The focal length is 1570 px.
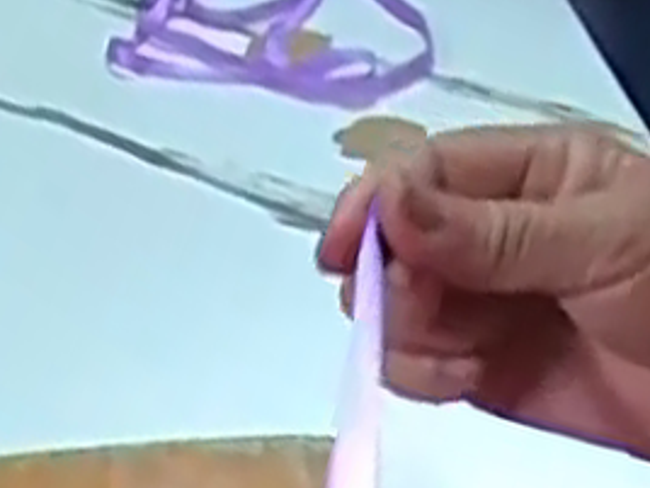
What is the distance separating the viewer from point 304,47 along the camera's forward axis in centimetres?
78.8

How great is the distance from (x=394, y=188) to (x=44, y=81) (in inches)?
17.62

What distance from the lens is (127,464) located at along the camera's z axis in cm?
47.8

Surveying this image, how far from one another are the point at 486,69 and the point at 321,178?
251 mm

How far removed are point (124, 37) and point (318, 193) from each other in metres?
0.171

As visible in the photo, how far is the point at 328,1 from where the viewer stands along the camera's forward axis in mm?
832

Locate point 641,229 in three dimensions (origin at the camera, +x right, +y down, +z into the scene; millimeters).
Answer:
(75, -3, 368)

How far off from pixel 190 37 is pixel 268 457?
0.371m

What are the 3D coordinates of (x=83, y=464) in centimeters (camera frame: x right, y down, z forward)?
(-7.1, 6.5, 47.8)

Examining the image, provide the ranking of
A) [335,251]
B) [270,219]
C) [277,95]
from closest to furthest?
[335,251], [270,219], [277,95]

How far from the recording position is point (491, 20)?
0.915 metres

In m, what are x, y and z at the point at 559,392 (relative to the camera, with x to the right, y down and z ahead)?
(0.059, 0.037, 0.394)

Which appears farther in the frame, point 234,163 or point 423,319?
point 234,163

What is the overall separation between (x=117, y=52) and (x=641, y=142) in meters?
0.263

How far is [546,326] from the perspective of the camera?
0.379m

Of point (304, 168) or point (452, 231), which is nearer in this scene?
point (452, 231)

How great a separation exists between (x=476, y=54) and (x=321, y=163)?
0.867ft

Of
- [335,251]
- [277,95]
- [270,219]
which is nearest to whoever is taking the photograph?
[335,251]

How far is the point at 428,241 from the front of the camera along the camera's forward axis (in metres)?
0.362

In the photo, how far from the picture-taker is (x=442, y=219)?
1.187 ft

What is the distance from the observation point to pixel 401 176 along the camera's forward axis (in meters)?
0.369

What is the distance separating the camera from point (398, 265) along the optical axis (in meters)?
0.363
